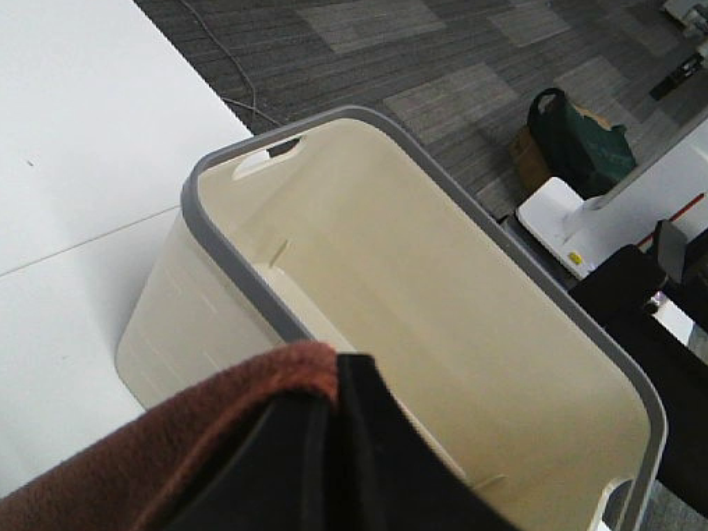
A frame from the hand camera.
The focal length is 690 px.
Of the two, the point at (190, 321) and the point at (293, 174), the one nearest the camera is the point at (190, 321).
Depth comparison of the point at (254, 179) and the point at (509, 53): the farther is the point at (509, 53).
In this image, the depth of the point at (691, 527) is roughly 2.15 metres.
From where the picture was taken, the point at (526, 28) is about 3.81 metres away.
By my estimate, the point at (705, 383) is 1.61 metres from the camera.
The direct distance between the point at (190, 321) and the point at (705, 383) works out to 1.47 metres.
